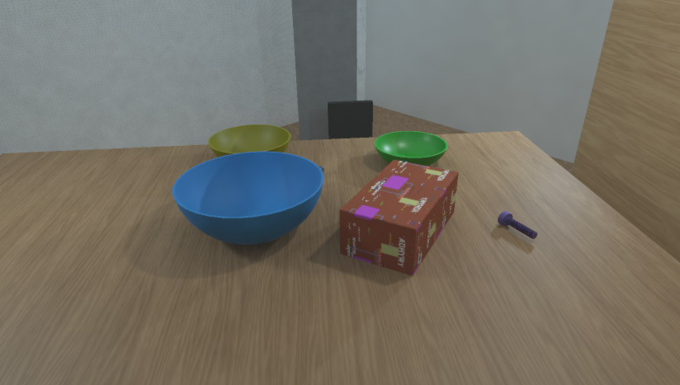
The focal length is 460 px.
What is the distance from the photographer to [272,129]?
845 mm

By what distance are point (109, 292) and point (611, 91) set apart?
35.11 inches

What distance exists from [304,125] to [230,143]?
2040 mm

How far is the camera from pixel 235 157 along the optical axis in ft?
2.191

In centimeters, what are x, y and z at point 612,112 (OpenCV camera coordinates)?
(50.9, -14.9, 86.0)

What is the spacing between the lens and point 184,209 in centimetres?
53.2

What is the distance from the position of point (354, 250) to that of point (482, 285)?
0.492ft

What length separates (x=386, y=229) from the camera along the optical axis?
0.513 m

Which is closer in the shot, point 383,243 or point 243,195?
point 383,243

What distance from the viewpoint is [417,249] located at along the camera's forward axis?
515mm

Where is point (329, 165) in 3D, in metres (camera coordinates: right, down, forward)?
(-0.018, -0.047, 0.799)

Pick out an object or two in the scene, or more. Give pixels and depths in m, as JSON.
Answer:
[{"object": "box", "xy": [398, 215], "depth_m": 0.520}, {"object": "bowl", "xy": [411, 147], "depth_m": 0.837}, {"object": "bolt", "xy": [508, 221], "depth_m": 0.605}]

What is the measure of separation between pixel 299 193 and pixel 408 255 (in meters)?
0.203

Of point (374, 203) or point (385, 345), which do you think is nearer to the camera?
point (385, 345)

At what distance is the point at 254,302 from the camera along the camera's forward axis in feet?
1.602

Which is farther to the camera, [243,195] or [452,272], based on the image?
[243,195]

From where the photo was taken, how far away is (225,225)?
0.515 metres

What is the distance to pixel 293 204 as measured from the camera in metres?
0.648
